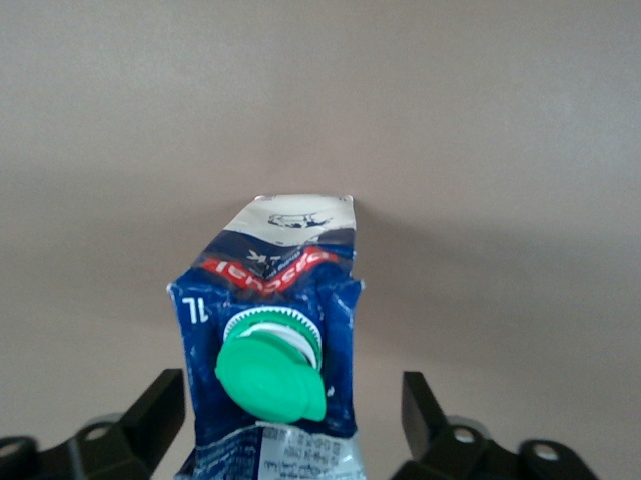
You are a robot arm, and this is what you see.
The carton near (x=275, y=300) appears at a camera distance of 12.5 cm.
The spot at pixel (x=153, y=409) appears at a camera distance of 12.4 cm.
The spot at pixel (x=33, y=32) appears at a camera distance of 27.5 cm.
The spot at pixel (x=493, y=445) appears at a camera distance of 10.6 cm.
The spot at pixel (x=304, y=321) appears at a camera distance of 12.2 cm.
